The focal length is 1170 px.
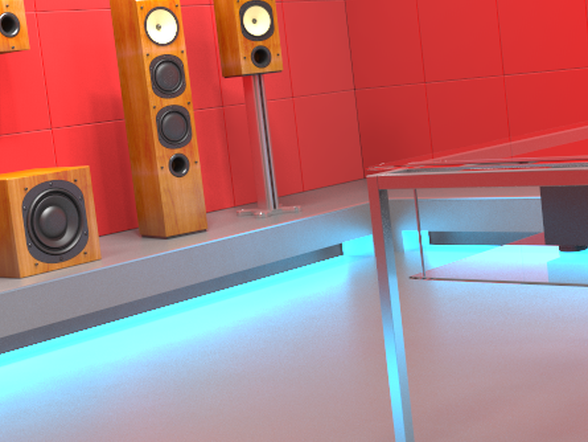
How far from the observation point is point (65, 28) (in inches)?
203

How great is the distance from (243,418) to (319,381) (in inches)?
13.3

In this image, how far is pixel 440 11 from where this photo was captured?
6.02 metres

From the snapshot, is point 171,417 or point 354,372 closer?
point 171,417

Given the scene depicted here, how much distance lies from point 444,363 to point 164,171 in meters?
1.90

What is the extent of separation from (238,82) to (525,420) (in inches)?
135

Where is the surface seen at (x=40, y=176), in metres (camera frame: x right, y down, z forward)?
(-0.92, -0.16, 4.34)

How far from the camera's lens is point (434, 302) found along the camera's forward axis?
422cm

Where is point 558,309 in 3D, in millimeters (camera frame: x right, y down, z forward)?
(880, 293, 3865)

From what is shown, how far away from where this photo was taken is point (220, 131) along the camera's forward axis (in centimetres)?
579

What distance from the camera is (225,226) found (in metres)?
5.10

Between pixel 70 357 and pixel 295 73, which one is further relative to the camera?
pixel 295 73

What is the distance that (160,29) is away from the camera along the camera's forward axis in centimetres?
488

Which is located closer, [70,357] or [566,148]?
[566,148]

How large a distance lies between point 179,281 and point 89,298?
42 cm

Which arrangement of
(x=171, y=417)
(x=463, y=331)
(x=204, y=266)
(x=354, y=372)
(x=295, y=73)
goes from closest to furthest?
(x=171, y=417) < (x=354, y=372) < (x=463, y=331) < (x=204, y=266) < (x=295, y=73)

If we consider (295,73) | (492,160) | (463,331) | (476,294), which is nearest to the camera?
(492,160)

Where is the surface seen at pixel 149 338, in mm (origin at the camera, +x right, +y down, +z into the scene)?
(-508, 413, 4211)

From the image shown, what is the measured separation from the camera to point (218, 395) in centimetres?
333

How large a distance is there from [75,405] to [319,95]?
3.22m

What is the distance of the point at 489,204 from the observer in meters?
5.04

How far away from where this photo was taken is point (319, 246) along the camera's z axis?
5.15 meters

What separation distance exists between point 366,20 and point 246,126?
993mm
